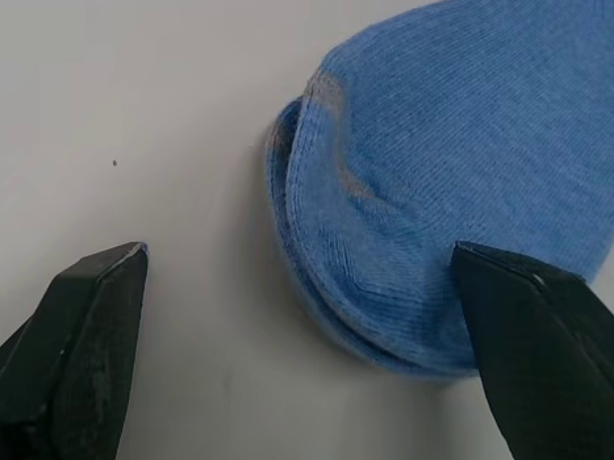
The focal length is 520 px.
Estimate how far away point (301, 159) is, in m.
0.093
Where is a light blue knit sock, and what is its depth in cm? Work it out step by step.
Pixel: (500, 116)
Edge pixels: (394, 17), (597, 267)
Span in pixels = sqrt((597 - 394)^2 + (267 - 17)^2) = 322 px
True span: about 7.5 cm
Distance = focal length * true span / span in pixels = 520 * 7.5 / 322 = 12.1 cm
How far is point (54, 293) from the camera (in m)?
0.071
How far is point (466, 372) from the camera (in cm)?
9.1
